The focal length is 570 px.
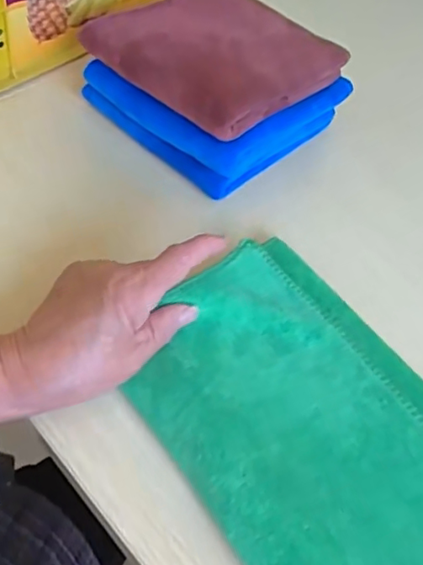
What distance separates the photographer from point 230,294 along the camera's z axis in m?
0.39

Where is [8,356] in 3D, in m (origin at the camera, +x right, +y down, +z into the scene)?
(-0.112, 0.040, 0.320)

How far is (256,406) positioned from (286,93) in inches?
9.55

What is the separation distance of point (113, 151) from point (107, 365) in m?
0.29

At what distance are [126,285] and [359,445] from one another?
0.17 m

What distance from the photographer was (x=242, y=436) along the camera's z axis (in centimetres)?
33.6

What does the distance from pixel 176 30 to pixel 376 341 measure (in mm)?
292

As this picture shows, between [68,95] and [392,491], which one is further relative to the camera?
[68,95]

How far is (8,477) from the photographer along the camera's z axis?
1.101 ft

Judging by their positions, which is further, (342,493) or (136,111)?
(136,111)

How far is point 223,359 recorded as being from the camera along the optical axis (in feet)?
1.21

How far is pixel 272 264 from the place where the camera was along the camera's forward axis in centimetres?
41.9

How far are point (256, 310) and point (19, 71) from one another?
0.34 meters

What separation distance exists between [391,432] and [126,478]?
0.520 feet

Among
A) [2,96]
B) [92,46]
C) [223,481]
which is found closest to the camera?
[223,481]

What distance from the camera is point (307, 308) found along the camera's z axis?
403 millimetres

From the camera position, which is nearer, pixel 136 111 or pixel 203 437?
pixel 203 437

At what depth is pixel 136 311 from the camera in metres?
0.33

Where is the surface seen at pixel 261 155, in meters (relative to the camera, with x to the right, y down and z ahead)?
(0.042, -0.106, 0.467)

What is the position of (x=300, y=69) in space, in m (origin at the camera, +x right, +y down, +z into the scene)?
(0.074, -0.176, 0.457)

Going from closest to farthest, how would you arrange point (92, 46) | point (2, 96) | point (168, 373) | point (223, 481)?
1. point (223, 481)
2. point (168, 373)
3. point (92, 46)
4. point (2, 96)

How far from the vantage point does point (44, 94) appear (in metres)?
0.55

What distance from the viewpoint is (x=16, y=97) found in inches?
20.80
